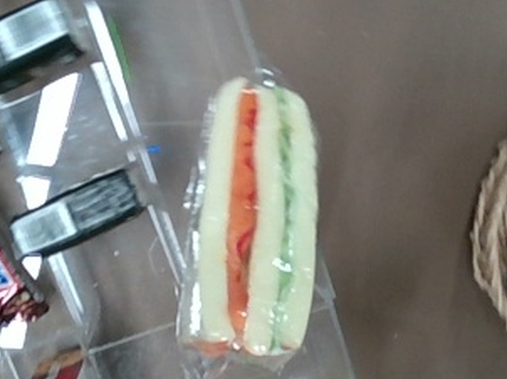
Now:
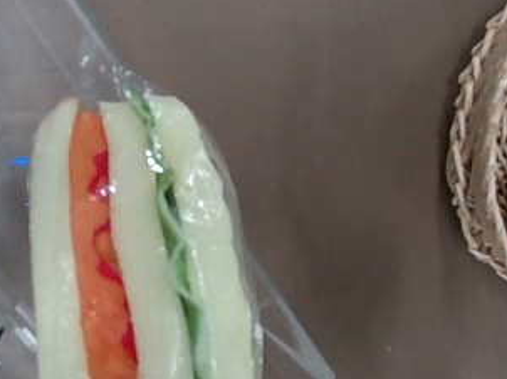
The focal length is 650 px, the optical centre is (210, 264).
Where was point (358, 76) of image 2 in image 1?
[426, 127]
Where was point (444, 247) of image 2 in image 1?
[458, 273]
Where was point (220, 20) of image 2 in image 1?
[337, 63]
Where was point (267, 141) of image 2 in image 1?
[347, 155]
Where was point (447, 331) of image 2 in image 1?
[445, 337]
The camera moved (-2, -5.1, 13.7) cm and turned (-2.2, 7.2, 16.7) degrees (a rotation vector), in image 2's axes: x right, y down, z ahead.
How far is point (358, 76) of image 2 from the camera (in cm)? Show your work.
Same point in image 1: (426, 127)
Lens distortion: small
Without the rotation = (426, 127) rotated by (2.2, -7.2, -16.7) degrees = (291, 62)
Disparity in x = 291 − 358 = -67 px
Pixels from centre = 291 − 210 = 81 px
Depth = (focal length × move right − pixels from centre × move ahead) ÷ disparity = (650 × (-2) − 81 × 13.7) ÷ (-67) = (-1300 − 1109.7) ÷ (-67) = -2409.7 ÷ (-67) = 36.0 cm
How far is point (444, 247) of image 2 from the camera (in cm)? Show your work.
Same point in image 1: (458, 273)
Lens distortion: small
Without the rotation = (458, 273) rotated by (2.2, -7.2, -16.7) degrees = (359, 191)
Disparity in x = 359 − 444 = -85 px
Pixels from centre = 359 − 210 = 149 px
Depth = (focal length × move right − pixels from centre × move ahead) ÷ disparity = (650 × (-2) − 149 × 13.7) ÷ (-85) = (-1300 − 2041.3) ÷ (-85) = -3341.3 ÷ (-85) = 39.3 cm
